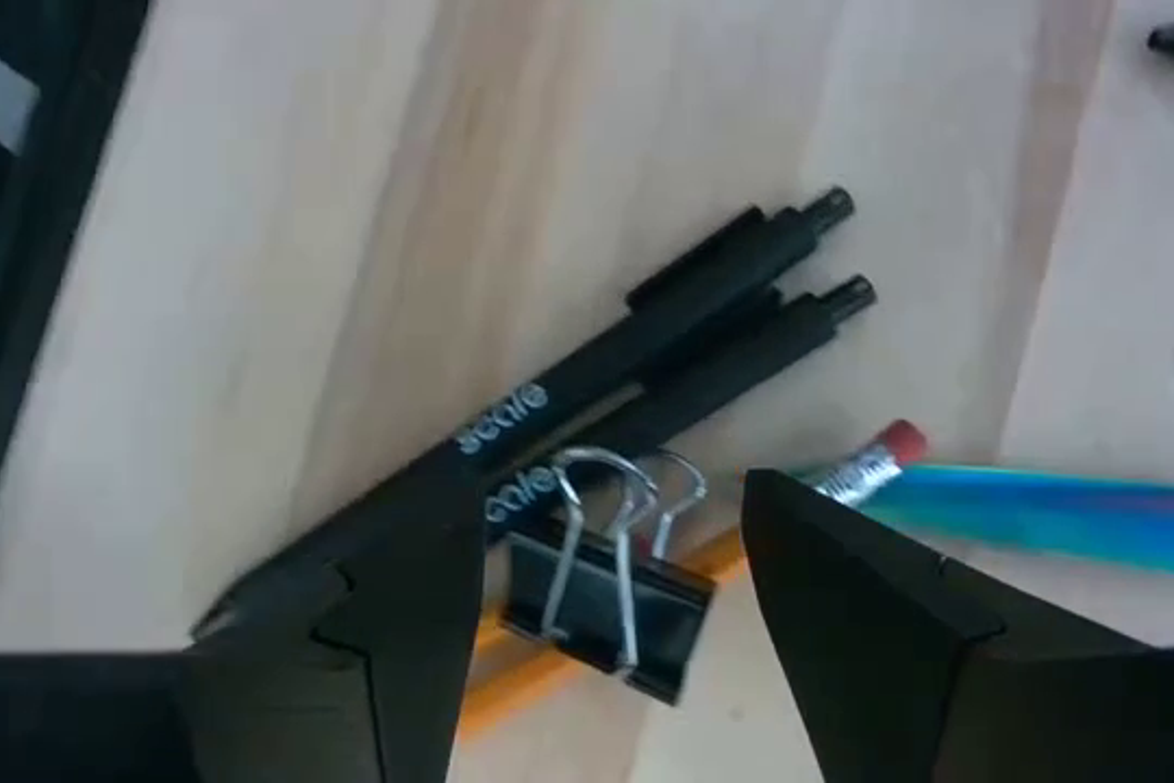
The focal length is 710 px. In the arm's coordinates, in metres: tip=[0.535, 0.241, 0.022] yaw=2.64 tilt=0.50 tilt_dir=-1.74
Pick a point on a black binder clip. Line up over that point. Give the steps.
Black binder clip: at (609, 592)
Going straight down, the gripper lands at: (637, 503)
Offset right in the picture ~ -0.003 m
Offset up in the picture ~ -0.013 m
Picture right, in the arm's axes = (cos(yaw), sin(yaw)) = (cos(2.64), sin(2.64)) = (-0.877, 0.481)
Picture up, in the arm's axes = (-sin(yaw), cos(yaw)) = (-0.481, -0.877)
Move = offset right * picture right + offset up * picture up = -0.003 * (-0.877, 0.481) + (-0.013) * (-0.481, -0.877) = (0.009, 0.010) m
New position = tip + move = (0.535, 0.241) + (0.009, 0.010) = (0.544, 0.251) m
Length of the move = sqrt(0.009**2 + 0.010**2) = 0.013 m
Lined up to begin with (within 0.02 m)? 0.013 < 0.02, so yes
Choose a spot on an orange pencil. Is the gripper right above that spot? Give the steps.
Orange pencil: at (875, 453)
Going straight down, the gripper lands at: (637, 503)
Offset right in the picture ~ 0.041 m
Offset up in the picture ~ 0.009 m
Picture right, in the arm's axes = (cos(yaw), sin(yaw)) = (cos(2.64), sin(2.64)) = (-0.877, 0.481)
Picture up, in the arm's axes = (-sin(yaw), cos(yaw)) = (-0.481, -0.877)
Move = offset right * picture right + offset up * picture up = 0.041 * (-0.877, 0.481) + 0.009 * (-0.481, -0.877) = (-0.040, 0.012) m
New position = tip + move = (0.535, 0.241) + (-0.040, 0.012) = (0.495, 0.253) m
Length of the move = sqrt((-0.040)**2 + 0.012**2) = 0.042 m
Lined up (within 0.02 m)? 0.042 >= 0.02, so no
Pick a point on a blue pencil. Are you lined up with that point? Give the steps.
Blue pencil: at (1088, 523)
Going straight down, the gripper lands at: (637, 503)
Offset right in the picture ~ 0.074 m
Offset up in the picture ~ -0.003 m
Picture right, in the arm's axes = (cos(yaw), sin(yaw)) = (cos(2.64), sin(2.64)) = (-0.877, 0.481)
Picture up, in the arm's axes = (-sin(yaw), cos(yaw)) = (-0.481, -0.877)
Move = offset right * picture right + offset up * picture up = 0.074 * (-0.877, 0.481) + (-0.003) * (-0.481, -0.877) = (-0.063, 0.038) m
New position = tip + move = (0.535, 0.241) + (-0.063, 0.038) = (0.472, 0.279) m
Length of the move = sqrt((-0.063)**2 + 0.038**2) = 0.074 m
Lined up (within 0.02 m)? 0.074 >= 0.02, so no
